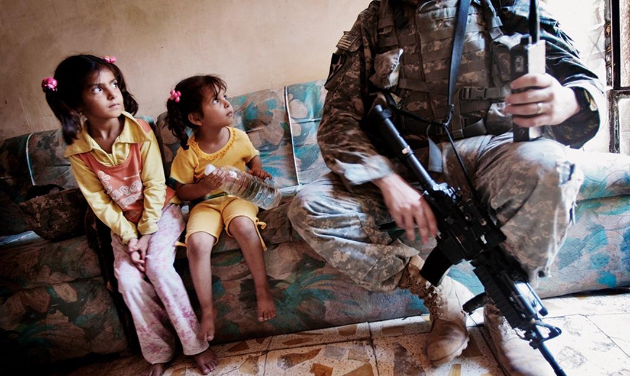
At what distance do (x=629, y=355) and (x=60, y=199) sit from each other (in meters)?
2.00

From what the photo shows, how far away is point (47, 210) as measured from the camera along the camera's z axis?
1357mm

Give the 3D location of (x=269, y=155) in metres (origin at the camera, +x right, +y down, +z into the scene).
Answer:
(-0.25, -0.18, 1.84)

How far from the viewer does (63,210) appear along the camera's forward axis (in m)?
1.37

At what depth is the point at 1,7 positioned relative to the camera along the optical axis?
7.47ft

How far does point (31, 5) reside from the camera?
224 centimetres

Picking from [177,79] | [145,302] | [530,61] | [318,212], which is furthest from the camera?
[177,79]

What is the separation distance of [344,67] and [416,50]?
0.81ft

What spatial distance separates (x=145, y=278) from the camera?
120cm

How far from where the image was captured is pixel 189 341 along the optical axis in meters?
1.17

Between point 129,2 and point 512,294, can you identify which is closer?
point 512,294

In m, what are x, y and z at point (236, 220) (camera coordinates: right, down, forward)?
(-0.28, 0.12, 1.20)

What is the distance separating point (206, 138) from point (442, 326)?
1.16 metres

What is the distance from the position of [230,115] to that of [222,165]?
0.22 m

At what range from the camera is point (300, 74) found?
2.12 meters

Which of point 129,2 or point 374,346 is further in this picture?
point 129,2

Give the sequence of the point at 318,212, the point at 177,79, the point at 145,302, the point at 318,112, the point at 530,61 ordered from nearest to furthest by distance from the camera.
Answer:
the point at 530,61 → the point at 318,212 → the point at 145,302 → the point at 318,112 → the point at 177,79

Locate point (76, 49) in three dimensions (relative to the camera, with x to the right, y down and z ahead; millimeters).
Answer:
(-1595, -926, 2238)

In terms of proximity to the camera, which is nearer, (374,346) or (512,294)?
(512,294)

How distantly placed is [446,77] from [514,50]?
307 mm

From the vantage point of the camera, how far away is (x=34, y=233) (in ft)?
6.06

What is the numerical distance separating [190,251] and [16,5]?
2.39 metres

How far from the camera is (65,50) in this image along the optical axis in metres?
2.25
